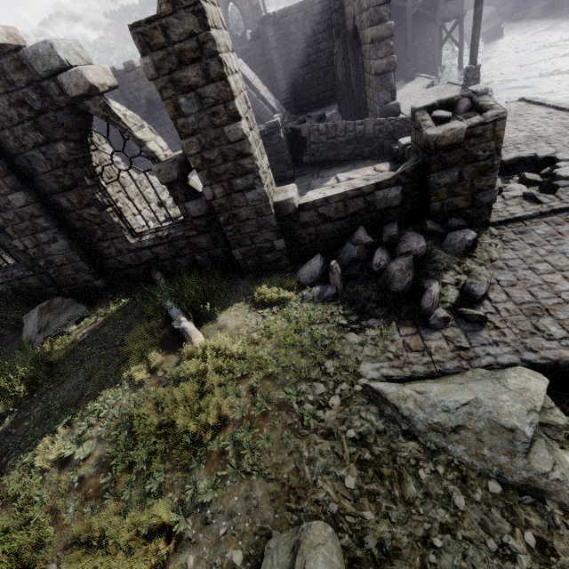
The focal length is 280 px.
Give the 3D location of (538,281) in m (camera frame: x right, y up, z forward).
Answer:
(4.59, 0.06, 5.14)

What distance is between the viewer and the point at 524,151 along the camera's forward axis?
8.91 meters

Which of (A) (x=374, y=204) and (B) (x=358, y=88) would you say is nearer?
(A) (x=374, y=204)

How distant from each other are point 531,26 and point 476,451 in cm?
5291

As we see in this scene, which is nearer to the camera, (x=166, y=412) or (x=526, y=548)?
(x=526, y=548)

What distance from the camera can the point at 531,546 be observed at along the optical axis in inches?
112

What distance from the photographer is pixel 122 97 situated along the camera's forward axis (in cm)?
1764

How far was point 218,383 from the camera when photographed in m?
4.75

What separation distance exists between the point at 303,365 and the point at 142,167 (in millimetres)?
20377

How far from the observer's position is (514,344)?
439cm

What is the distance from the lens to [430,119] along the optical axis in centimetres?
580

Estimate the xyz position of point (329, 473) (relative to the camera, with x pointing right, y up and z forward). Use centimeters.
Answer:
(56, -236, 355)

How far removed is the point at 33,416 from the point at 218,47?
732 cm

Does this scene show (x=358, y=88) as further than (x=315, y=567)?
Yes

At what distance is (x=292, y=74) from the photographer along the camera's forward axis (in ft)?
67.8

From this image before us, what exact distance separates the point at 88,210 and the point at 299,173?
740cm

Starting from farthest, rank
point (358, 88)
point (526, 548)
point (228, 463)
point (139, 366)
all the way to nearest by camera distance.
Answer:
1. point (358, 88)
2. point (139, 366)
3. point (228, 463)
4. point (526, 548)

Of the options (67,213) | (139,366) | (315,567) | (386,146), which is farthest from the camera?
(386,146)

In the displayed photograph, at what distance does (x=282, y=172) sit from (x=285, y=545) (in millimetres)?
10554

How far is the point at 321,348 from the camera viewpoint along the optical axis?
509cm

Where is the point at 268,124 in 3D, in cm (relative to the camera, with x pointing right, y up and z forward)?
(-57, 550, 981)

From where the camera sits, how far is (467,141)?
5.44 meters

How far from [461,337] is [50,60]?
871 centimetres
